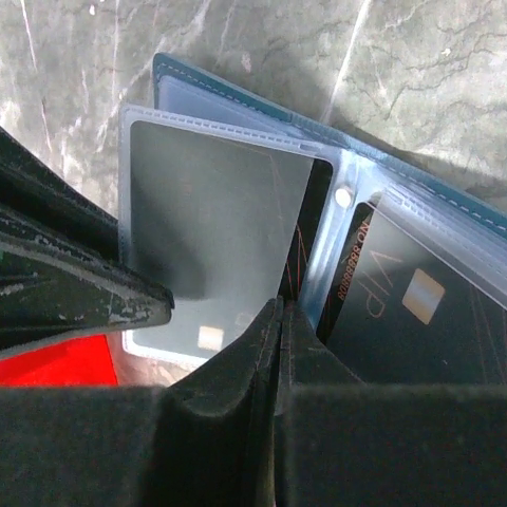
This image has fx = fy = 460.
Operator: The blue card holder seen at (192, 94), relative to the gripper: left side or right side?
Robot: left
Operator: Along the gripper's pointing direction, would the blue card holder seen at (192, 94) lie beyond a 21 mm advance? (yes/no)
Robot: yes
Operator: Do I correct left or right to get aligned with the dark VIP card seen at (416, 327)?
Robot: right
